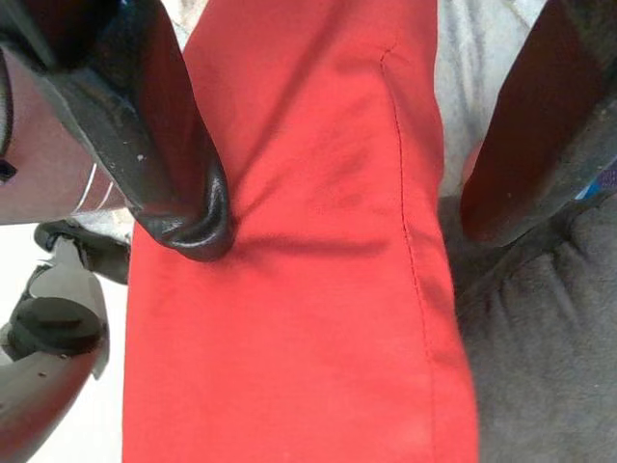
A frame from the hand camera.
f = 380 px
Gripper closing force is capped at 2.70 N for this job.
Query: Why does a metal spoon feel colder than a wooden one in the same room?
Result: Metal conducts heat away from your hand faster than wood does, so it feels colder at the same temperature.
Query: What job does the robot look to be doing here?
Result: Handling a piece of cloth
Query: Can you tell me which is farther away, the spot at column 156, row 386 or the spot at column 504, row 425?
Result: That's the spot at column 504, row 425.
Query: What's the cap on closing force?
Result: The closing force is capped at 2.70 N.
Query: Has the red fabric at column 318, row 290 got more than 6.1 cm of space between it and the camera? (Y/N)
Result: Y
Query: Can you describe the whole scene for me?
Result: Bright red fabric with a line of stitching runs down the middle of the view, between two dark gripper fingers. Soft grey fabric lies at the lower right, and part of some grey and black equipment shows at the lower left against a white surface.
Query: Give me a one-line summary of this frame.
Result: A wrist-camera view of dark gripper fingers over a piece of red fabric with a stitched seam, with grey fabric off to the right.
